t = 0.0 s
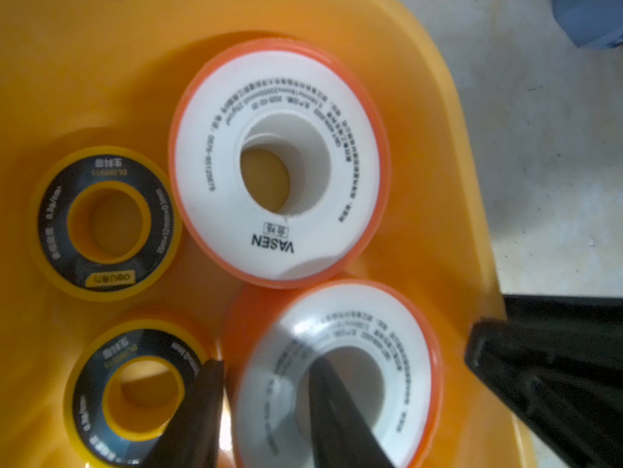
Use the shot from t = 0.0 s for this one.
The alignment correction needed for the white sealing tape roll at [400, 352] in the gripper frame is four centimetres to the right and one centimetre up.
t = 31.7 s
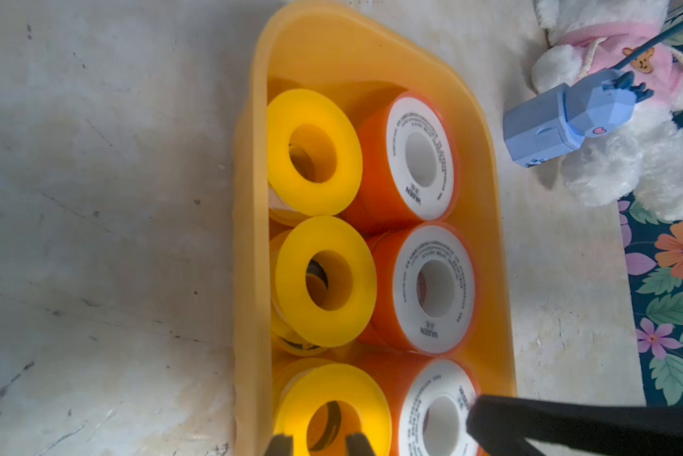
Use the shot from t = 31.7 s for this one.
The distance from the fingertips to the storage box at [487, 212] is seventeen centimetres.
